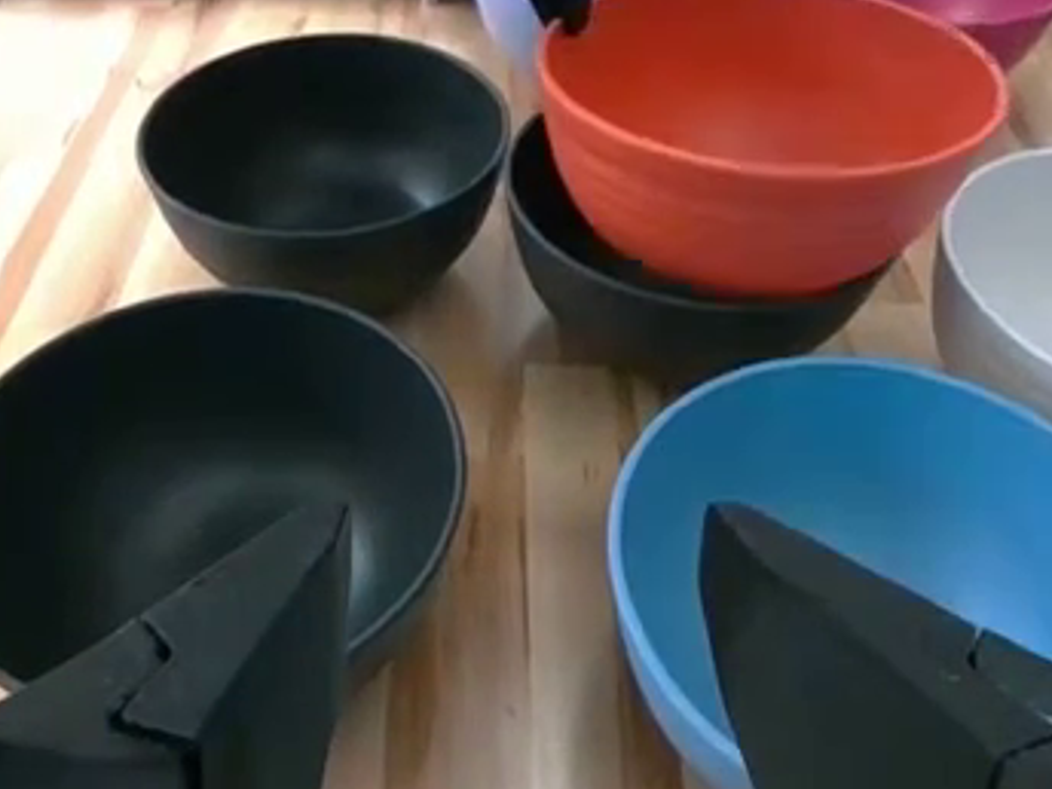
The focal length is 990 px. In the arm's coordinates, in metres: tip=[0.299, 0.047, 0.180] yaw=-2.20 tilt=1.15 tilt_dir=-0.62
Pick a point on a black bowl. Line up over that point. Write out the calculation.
Black bowl: at (674, 282)
Going straight down, the gripper lands: below the picture
Error right in the picture ≈ 0.060 m
Error up in the picture ≈ 0.200 m
Picture right, in the arm's axes = (cos(yaw), sin(yaw)) = (cos(-2.20), sin(-2.20)) = (-0.589, -0.808)
Picture up, in the arm's axes = (-sin(yaw), cos(yaw)) = (0.808, -0.589)
Move = error right × picture right + error up × picture up = 0.060 × (-0.589, -0.808) + 0.200 × (0.808, -0.589) = (0.126, -0.166) m
Goal = tip + move = (0.299, 0.047) + (0.126, -0.166) = (0.425, -0.119) m
Length of the move = √(0.126² + (-0.166)²) = 0.208 m
Already lined up (within 0.02 m)? 0.208 ≥ 0.02, so no
